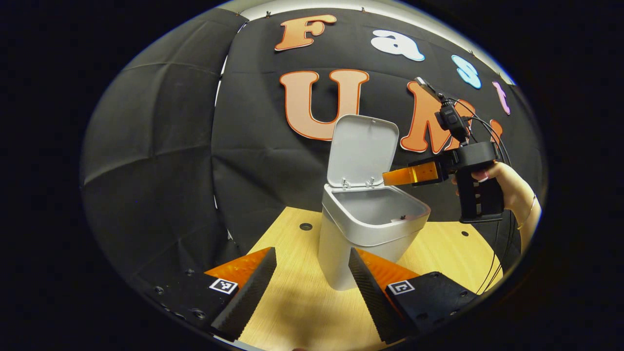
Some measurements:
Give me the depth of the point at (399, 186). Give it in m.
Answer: Approx. 0.600 metres.
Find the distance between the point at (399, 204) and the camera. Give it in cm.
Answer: Approx. 39.5 centimetres.
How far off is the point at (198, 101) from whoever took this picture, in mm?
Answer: Approx. 410 millimetres.
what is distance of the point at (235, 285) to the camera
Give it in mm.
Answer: Approx. 62 millimetres.
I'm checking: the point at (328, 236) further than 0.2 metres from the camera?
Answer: Yes.
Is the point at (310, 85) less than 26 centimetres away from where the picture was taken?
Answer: No.
